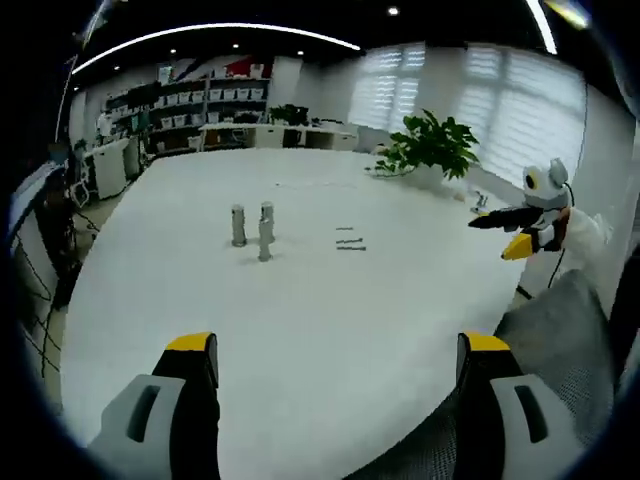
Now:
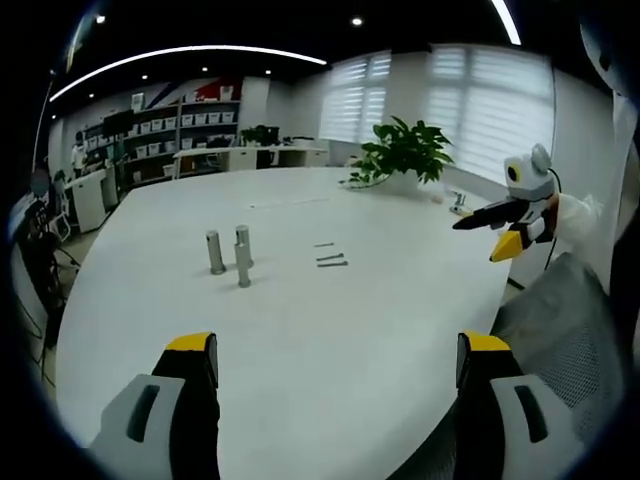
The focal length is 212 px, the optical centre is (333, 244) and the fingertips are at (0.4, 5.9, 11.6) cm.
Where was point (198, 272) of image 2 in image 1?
[219, 244]
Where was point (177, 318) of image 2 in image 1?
[197, 291]
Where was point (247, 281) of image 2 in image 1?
[268, 256]
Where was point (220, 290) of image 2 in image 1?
[240, 263]
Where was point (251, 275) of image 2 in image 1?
[272, 250]
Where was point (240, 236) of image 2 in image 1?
[265, 212]
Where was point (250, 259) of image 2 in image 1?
[272, 235]
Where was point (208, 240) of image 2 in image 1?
[233, 213]
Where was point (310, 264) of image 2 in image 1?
[330, 246]
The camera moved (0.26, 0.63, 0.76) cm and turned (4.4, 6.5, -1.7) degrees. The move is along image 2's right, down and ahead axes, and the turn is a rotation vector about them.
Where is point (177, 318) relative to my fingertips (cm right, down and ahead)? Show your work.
In image 1: (197, 291)
Lens distortion: too large to triangulate
Estimated depth ≈ 19.7 cm
Right of the camera ≈ -19.2 cm
Down from the camera ≈ 9.2 cm
Offset = (right, down, depth) − fingertips = (-19.2, 9.2, 19.7) − (0.4, 5.9, 11.6) = (-19.6, 3.3, 8.1) cm
Would closing now pinch that exact spot? no
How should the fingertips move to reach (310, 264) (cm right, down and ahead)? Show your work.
In image 1: (330, 246)
Lens distortion: small
Corrected for the turn = (330, 246) rotated by (-4.4, -6.5, 1.7) degrees = (305, 262)
Disparity in x = 305 − 310 = -5 px, too small to triangulate
Estimated depth ≈ 34.6 cm
Right of the camera = (x − centre x) × depth / focal length = (310 − 333) × 34.6 / 212 = -3.8 cm
Down from the camera = (y − centre y) × depth / focal length = (264 − 244) × 34.6 / 212 = 3.3 cm
Offset = (right, down, depth) − fingertips = (-3.8, 3.3, 34.6) − (0.4, 5.9, 11.6) = (-4.2, -2.6, 23.0) cm
Would closing now pinch that exact spot? no
